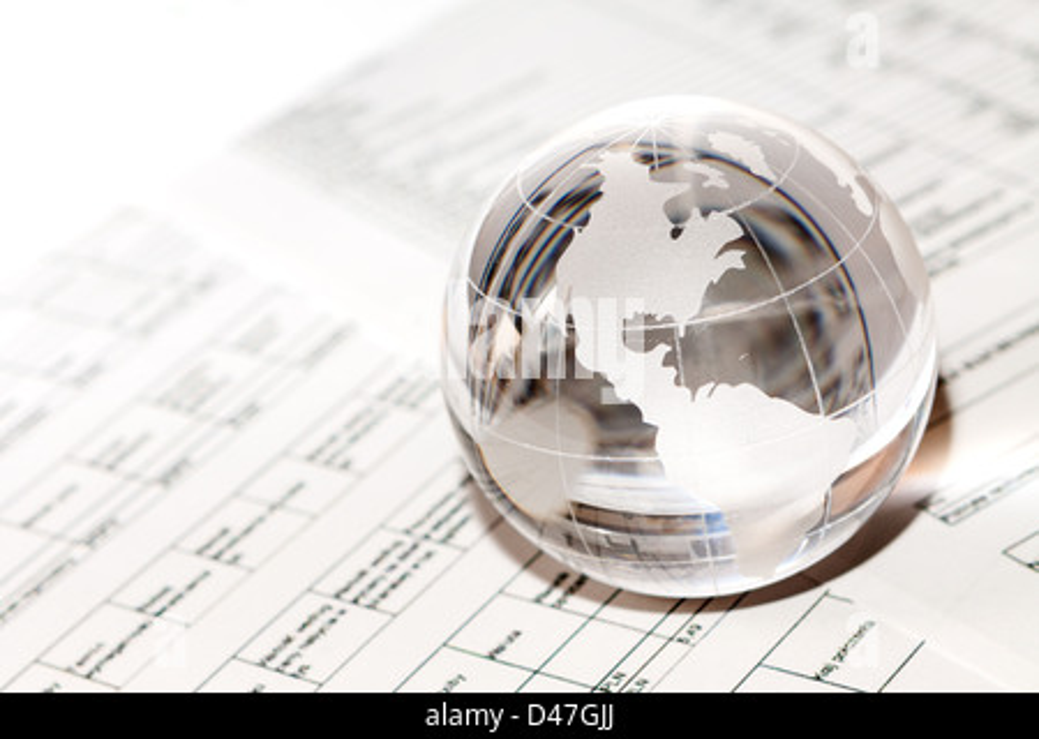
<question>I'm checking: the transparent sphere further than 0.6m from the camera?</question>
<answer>No</answer>
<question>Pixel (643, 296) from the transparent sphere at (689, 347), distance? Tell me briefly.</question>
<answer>They're about 0.008m apart.</answer>
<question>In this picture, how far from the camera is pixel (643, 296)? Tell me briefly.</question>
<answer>Estimated at 0.262m.</answer>
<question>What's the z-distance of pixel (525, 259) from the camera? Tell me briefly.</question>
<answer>Depth: 0.272m.</answer>
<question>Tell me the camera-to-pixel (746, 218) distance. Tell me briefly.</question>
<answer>Its depth is about 0.265m.</answer>
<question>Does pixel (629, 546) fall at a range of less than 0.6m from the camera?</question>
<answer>Yes</answer>
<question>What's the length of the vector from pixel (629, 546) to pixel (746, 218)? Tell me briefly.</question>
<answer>It's about 0.044m.</answer>
